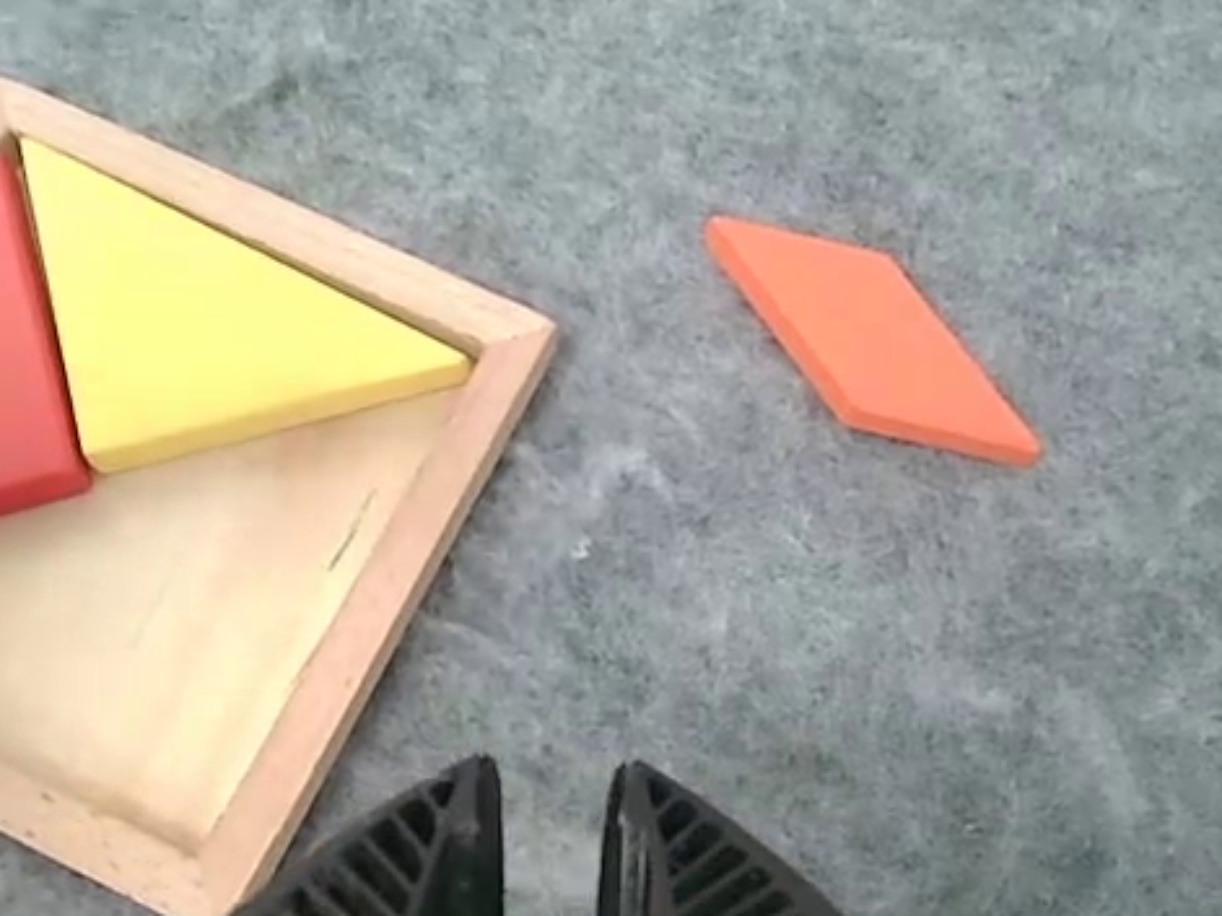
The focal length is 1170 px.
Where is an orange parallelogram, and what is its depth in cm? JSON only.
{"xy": [873, 338], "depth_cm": 22.2}
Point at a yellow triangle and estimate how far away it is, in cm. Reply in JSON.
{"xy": [198, 325], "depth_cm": 21.5}
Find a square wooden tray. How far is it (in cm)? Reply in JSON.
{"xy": [372, 662], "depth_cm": 19.9}
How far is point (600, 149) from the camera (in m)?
0.240
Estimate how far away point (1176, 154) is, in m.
0.244
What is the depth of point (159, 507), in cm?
21.2
